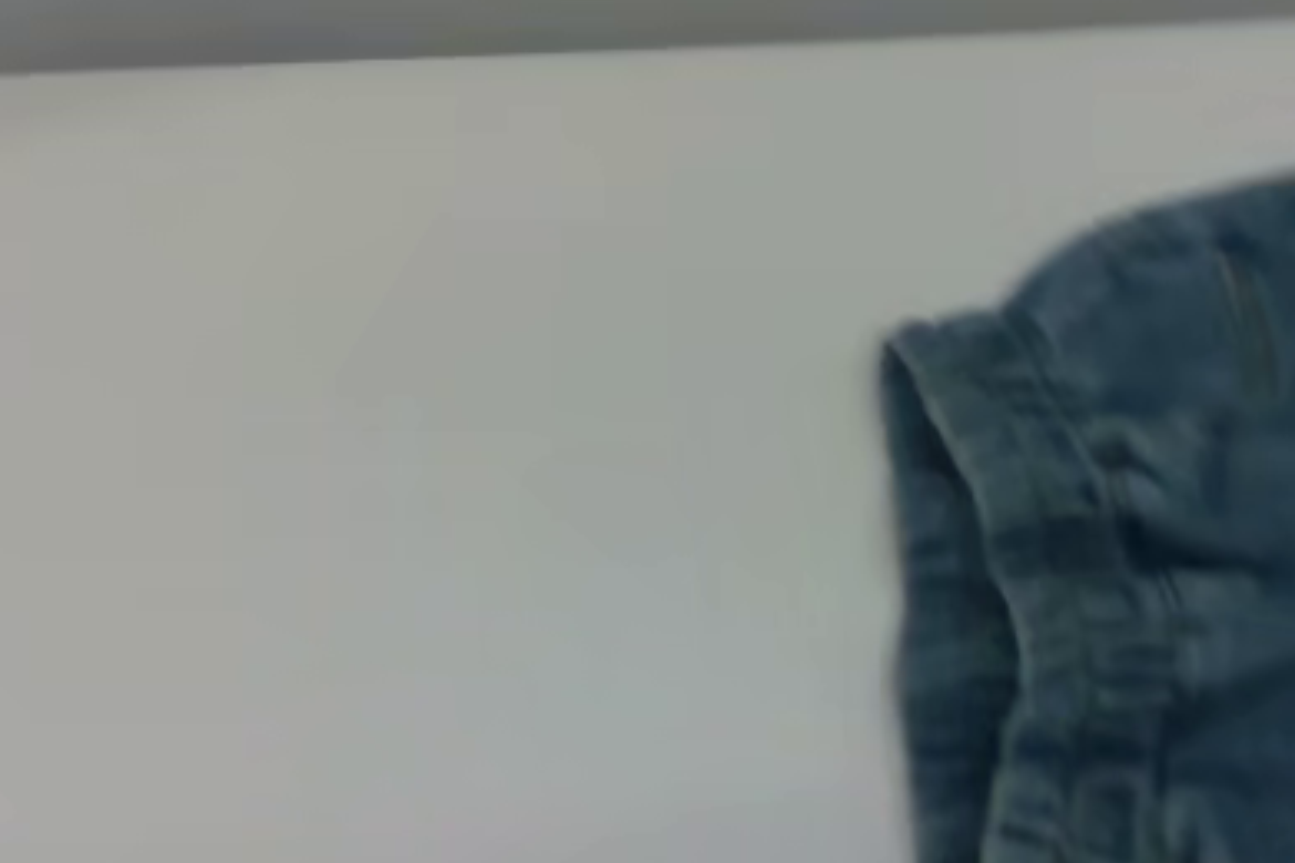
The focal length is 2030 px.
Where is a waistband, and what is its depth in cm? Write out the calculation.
Location: (1027, 725)
Endpoints: (904, 710), (1170, 695)
Size in the image = sqrt((1170 - 904)^2 + (710 - 695)^2) = 266 px
Actual size: about 6.5 cm
Distance = focal length * actual size / size in the image = 2030 * 6.5 / 266 = 49.6 cm
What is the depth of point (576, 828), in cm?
48.8
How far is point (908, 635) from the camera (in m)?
0.518
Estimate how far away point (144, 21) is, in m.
0.686
